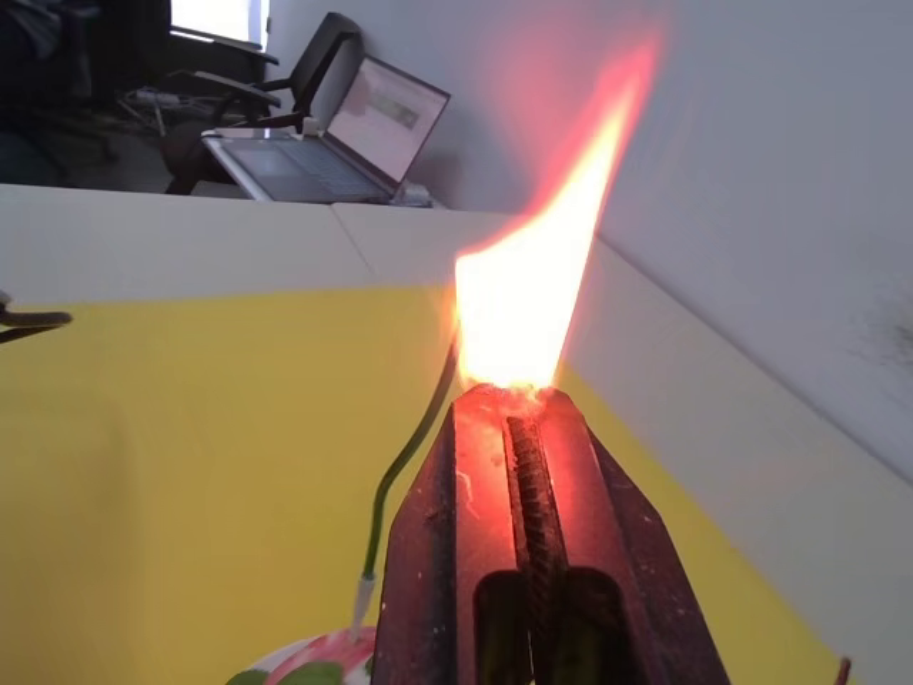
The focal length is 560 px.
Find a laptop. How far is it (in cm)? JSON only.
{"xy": [381, 124], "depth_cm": 113.6}
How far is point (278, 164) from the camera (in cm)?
106.5
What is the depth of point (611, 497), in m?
0.070
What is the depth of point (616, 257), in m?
0.757
